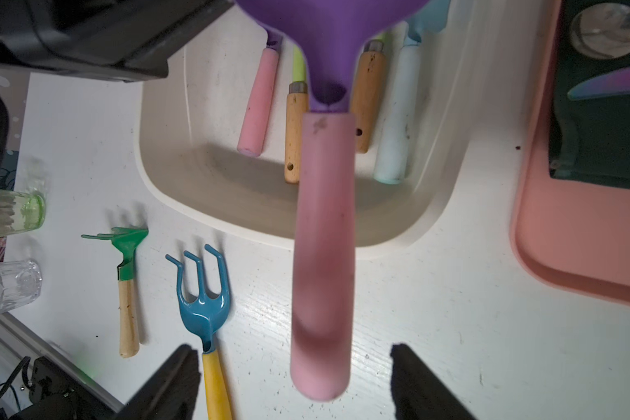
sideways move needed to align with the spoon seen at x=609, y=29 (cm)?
That's 21 centimetres right.

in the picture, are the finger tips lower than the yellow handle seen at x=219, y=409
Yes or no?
No.

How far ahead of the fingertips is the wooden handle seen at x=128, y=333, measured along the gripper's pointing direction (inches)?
Roughly 7 inches ahead of the tips.

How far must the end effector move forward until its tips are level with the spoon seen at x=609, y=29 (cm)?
The spoon seen at x=609, y=29 is 15 centimetres ahead.

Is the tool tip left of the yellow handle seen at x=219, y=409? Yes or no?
No

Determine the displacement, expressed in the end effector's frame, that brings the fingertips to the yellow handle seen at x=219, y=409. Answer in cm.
It's 8 centimetres left, 24 centimetres down and 11 centimetres forward.

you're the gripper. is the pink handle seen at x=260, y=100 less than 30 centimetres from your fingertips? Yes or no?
Yes

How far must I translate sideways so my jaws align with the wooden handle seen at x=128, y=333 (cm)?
Should be 21 centimetres left.

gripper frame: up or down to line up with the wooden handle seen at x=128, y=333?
In the end effector's frame, pointing straight at the wooden handle seen at x=128, y=333 requires the gripper to move down.

